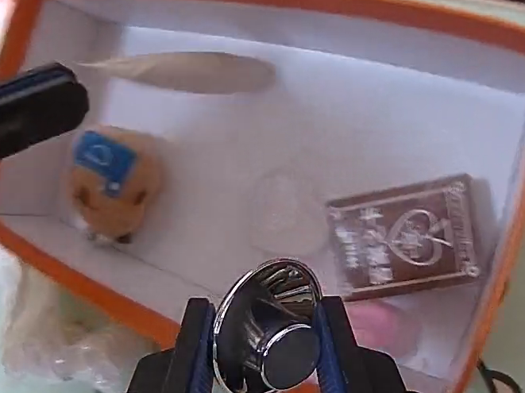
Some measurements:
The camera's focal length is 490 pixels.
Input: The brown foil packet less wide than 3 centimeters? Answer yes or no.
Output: no
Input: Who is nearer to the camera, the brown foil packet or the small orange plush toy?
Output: the brown foil packet
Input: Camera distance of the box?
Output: 23.3 centimeters
